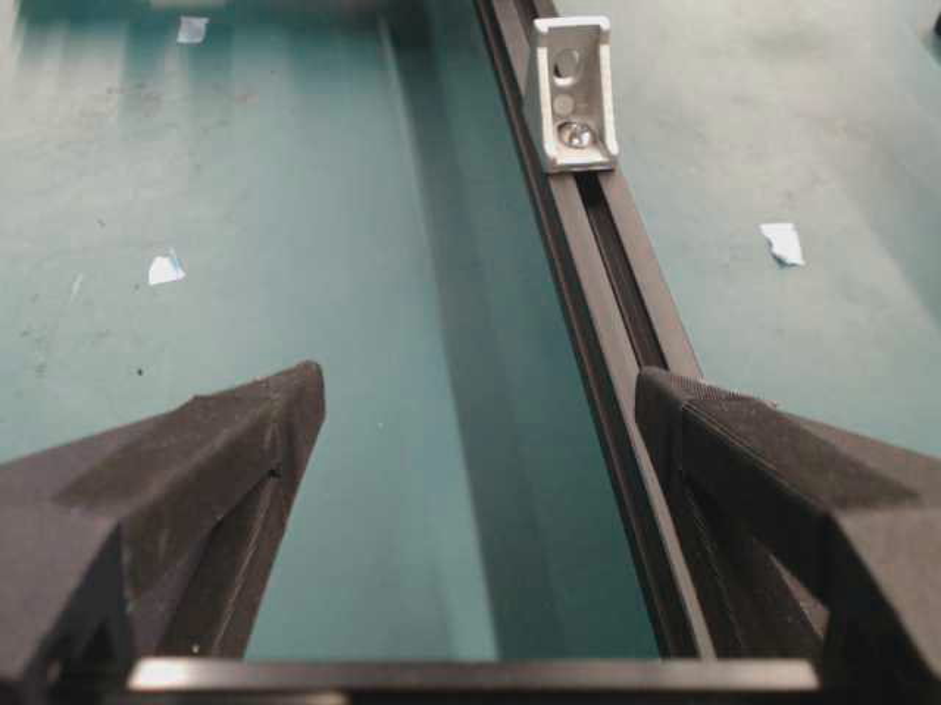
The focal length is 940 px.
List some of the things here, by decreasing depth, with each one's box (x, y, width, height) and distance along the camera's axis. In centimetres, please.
white paper scrap: [176, 16, 33, 28]; 33.7 cm
white paper scrap: [760, 223, 46, 43]; 27.8 cm
white paper scrap: [149, 248, 36, 38]; 25.6 cm
silver metal corner bracket: [525, 16, 94, 157]; 24.3 cm

